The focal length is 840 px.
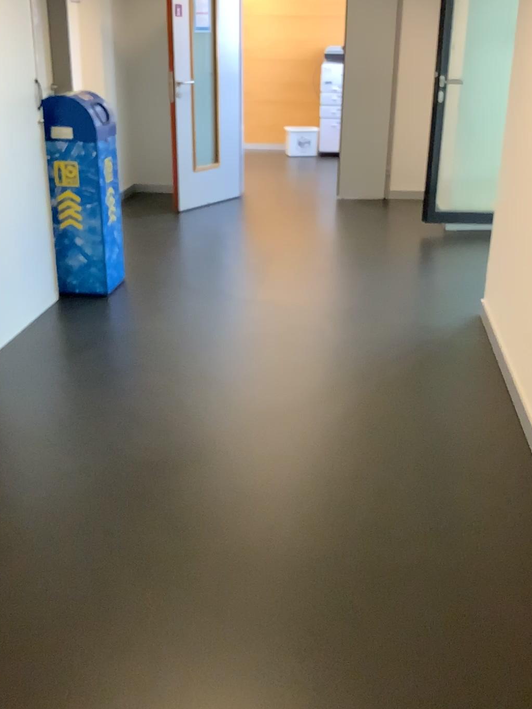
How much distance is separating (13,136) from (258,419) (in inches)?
76.4

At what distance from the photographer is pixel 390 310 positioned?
176 inches

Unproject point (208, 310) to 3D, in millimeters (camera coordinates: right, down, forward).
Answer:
(-306, -230, 4470)

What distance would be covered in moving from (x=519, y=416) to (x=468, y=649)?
140cm

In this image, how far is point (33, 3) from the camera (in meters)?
4.27

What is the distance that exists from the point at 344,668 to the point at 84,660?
0.62 m

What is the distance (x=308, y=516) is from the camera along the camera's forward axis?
2.60 metres

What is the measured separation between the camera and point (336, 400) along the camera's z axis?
3411mm

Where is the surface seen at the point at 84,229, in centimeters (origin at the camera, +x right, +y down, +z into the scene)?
(-99, -68, 457)

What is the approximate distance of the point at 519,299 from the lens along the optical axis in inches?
138

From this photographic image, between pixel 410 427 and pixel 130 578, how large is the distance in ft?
4.37

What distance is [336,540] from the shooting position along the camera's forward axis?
97.7 inches

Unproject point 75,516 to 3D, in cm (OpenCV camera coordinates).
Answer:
(-59, 50, 258)

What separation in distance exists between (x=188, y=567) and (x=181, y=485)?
0.46 m

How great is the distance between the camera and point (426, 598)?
87.4 inches

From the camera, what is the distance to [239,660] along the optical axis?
1.99m

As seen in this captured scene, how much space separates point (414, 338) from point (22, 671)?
2.63 meters

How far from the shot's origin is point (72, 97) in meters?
4.58
